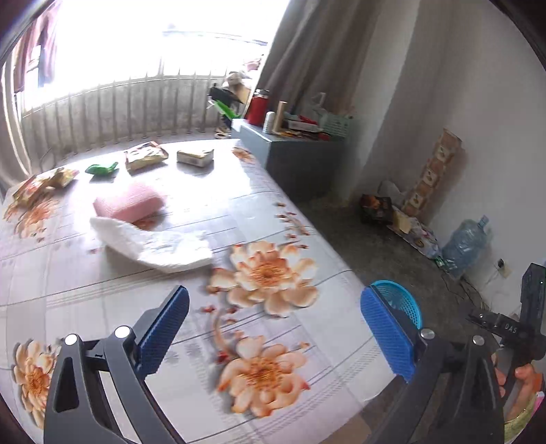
> How far do you reckon pixel (x=376, y=355) is from the grey cabinet @ (x=293, y=160)?
~91.0 cm
> So how far is the floral tablecloth table @ (x=100, y=285) from the green wrapper @ (x=102, y=169)?
Roughly 27.5 cm.
> Check whether the distance from the camera to pixel (x=376, y=355) exceeds 38 cm.
no
> Find how much deeper the small box @ (x=195, y=157) is than the white crumpled bag @ (x=155, y=245) in this image.
The small box @ (x=195, y=157) sits 16.6 cm further back.
> Which sits further from the lens, the grey cabinet @ (x=293, y=160) or the floral tablecloth table @ (x=100, y=285)?
The grey cabinet is the more distant one.
> What depth would a depth sensor at the camera report for the pink pack @ (x=129, y=203)?
The camera is 24.8 cm from the pink pack @ (x=129, y=203).
> Determine whether pixel (x=307, y=310) is located at a distance greater than 10 cm from the camera.
yes
